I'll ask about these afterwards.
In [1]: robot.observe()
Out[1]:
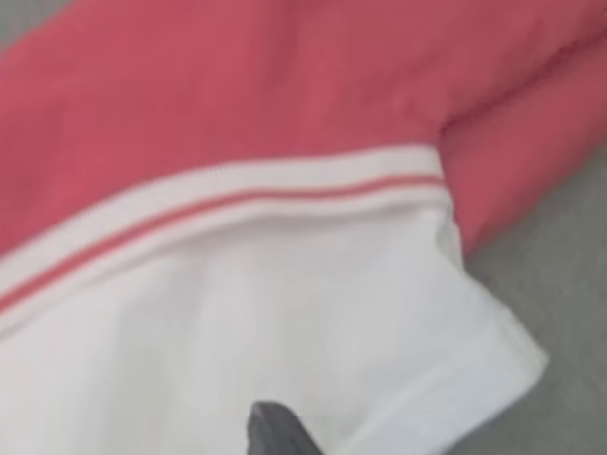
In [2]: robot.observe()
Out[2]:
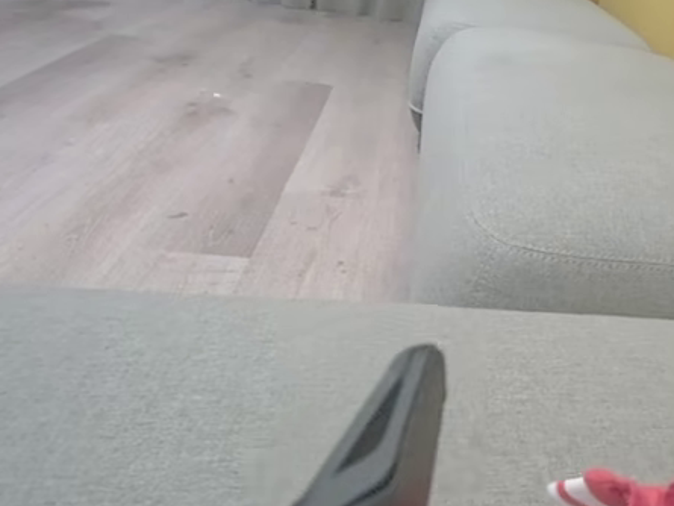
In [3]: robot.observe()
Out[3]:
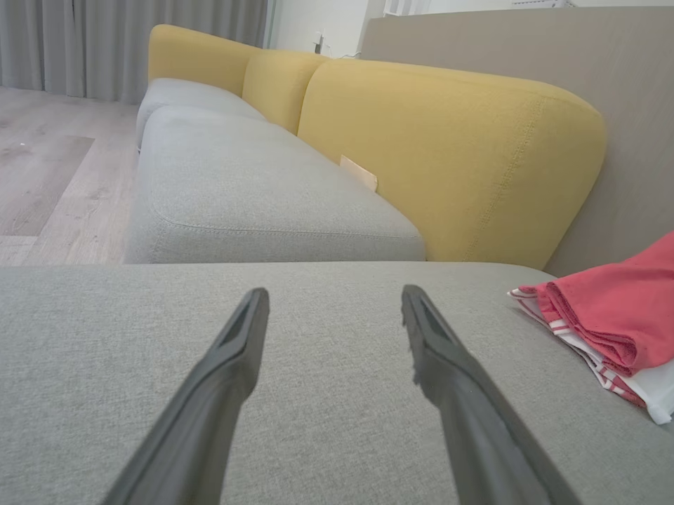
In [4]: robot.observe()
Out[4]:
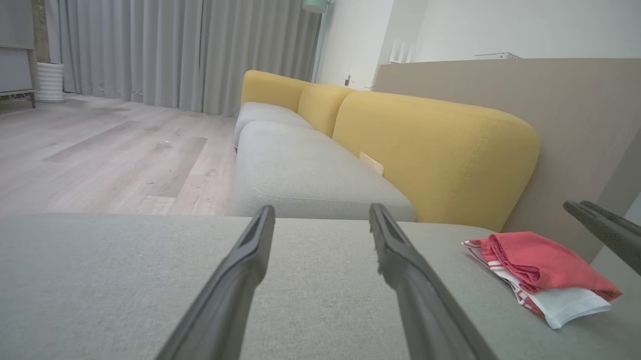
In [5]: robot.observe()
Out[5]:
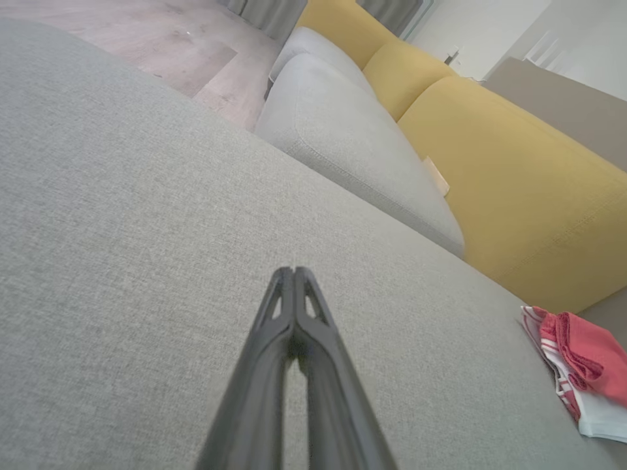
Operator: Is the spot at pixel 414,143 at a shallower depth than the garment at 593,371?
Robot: No.
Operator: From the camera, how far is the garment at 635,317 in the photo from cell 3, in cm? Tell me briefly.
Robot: Approximately 33.6 cm.
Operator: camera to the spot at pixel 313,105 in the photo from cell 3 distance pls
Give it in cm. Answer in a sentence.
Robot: I'd say 143.1 cm.
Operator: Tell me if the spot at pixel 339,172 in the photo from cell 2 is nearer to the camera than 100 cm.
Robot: No.
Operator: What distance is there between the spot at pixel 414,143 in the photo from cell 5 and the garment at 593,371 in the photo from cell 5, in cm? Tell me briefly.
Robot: approx 115.7 cm
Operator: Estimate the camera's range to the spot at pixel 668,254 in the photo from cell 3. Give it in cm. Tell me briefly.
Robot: Estimated at 36.0 cm.
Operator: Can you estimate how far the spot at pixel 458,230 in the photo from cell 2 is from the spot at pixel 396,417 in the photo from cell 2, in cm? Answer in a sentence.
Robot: I'd say 60.7 cm.
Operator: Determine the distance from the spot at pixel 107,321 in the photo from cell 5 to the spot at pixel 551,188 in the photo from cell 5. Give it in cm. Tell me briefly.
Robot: Roughly 92.8 cm in a straight line.
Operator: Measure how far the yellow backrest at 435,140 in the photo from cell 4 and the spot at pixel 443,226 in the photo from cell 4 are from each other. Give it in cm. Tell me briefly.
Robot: 34.1 cm
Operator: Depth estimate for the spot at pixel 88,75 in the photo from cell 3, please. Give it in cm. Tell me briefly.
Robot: Close to 280.5 cm.
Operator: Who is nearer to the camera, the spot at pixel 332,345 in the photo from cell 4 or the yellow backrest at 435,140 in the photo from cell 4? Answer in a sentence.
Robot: The spot at pixel 332,345 in the photo from cell 4 is nearer the lens.
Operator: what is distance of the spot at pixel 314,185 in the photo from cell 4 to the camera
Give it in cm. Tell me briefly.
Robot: 71.8 cm, roughly.
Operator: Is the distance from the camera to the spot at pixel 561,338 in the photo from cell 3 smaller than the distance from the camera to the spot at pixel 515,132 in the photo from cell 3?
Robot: Yes.
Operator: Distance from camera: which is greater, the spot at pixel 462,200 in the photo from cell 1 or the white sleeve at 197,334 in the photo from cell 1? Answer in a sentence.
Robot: The spot at pixel 462,200 in the photo from cell 1 is further.
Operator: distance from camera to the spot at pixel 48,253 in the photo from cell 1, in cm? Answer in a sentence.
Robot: The spot at pixel 48,253 in the photo from cell 1 sits about 17.5 cm away.
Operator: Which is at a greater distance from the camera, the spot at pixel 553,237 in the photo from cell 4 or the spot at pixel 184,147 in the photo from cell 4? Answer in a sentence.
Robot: That's the spot at pixel 184,147 in the photo from cell 4.
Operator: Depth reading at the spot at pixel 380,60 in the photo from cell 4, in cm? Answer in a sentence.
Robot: I'd say 181.6 cm.
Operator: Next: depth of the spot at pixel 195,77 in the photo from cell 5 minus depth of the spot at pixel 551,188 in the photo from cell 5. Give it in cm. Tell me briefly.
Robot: Something like 64.5 cm.
